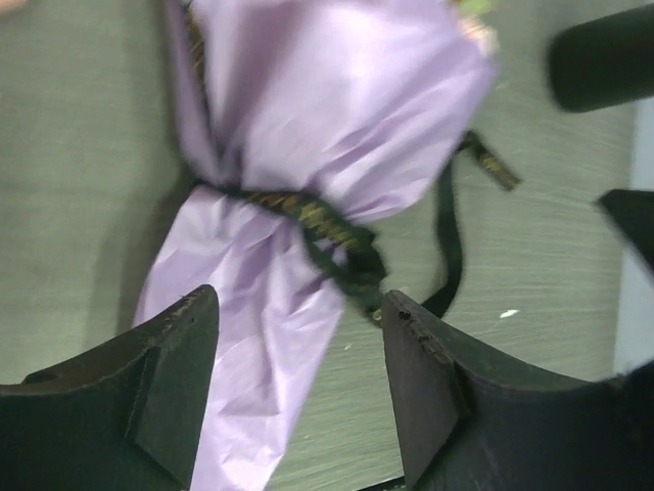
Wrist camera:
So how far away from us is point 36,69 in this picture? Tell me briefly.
The z-distance from the camera to point 36,69 is 9.1 inches.
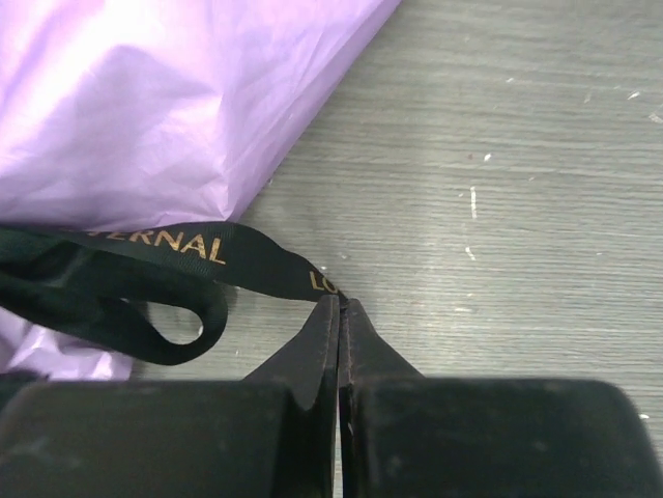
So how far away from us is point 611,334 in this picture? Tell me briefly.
The z-distance from the camera to point 611,334 is 9.4 inches.
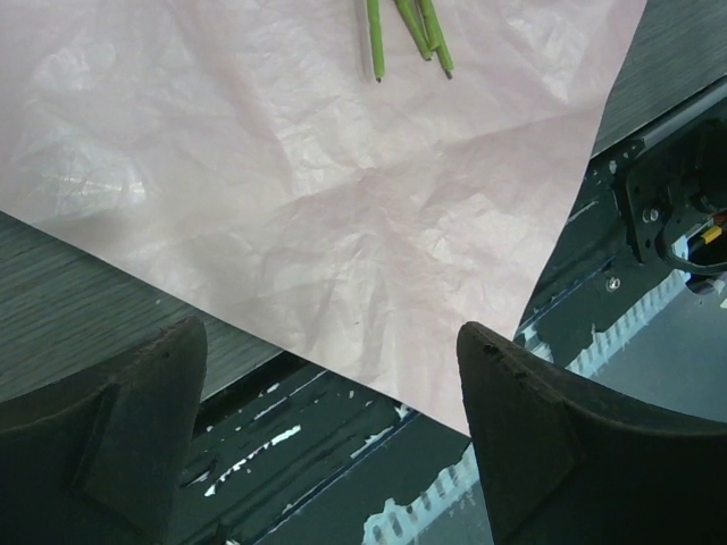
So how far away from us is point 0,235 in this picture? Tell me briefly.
The z-distance from the camera to point 0,235 is 6.3 inches.
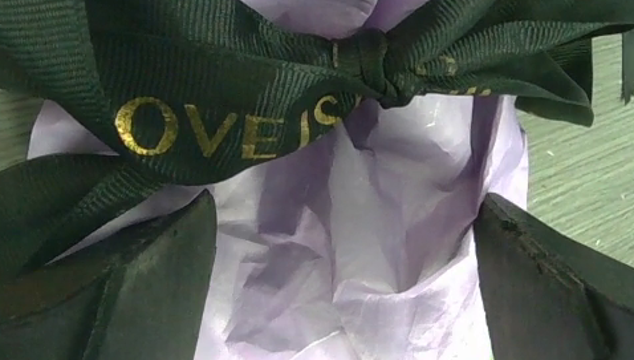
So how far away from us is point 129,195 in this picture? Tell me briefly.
The z-distance from the camera to point 129,195 is 3.8 inches.
